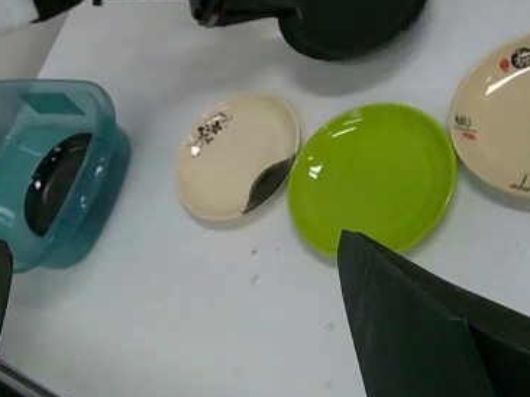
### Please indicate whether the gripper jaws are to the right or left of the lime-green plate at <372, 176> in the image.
left

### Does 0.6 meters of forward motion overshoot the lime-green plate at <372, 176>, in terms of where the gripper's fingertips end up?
yep

